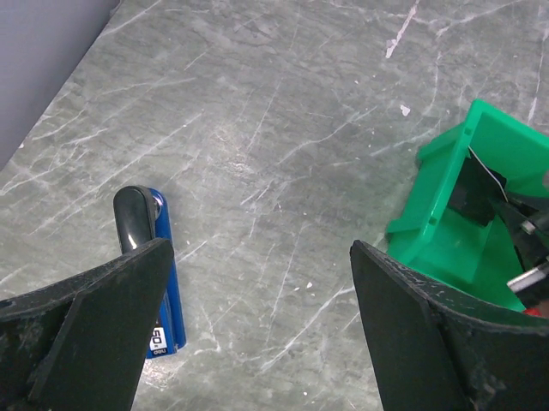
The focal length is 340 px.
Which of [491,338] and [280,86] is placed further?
[280,86]

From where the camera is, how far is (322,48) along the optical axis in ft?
1.23

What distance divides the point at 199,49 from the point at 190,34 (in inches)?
0.77

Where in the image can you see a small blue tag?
(172, 282)

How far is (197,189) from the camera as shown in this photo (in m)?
0.34

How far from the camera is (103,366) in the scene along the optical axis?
9.3 cm

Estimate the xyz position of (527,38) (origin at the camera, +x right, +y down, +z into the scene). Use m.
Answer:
(0.316, -0.211, 0.414)

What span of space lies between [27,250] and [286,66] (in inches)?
12.47

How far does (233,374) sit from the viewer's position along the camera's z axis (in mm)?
314

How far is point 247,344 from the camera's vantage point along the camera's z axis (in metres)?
0.32

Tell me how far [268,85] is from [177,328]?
0.26 meters

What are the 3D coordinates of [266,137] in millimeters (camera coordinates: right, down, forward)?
(-8, -74, 352)

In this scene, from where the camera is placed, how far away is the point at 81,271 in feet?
1.02

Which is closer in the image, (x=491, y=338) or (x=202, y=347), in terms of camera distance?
(x=491, y=338)

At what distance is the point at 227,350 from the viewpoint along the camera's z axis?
1.039 feet

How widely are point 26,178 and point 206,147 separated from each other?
172 millimetres

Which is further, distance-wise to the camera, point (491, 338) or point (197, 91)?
point (197, 91)

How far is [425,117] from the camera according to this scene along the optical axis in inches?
14.94
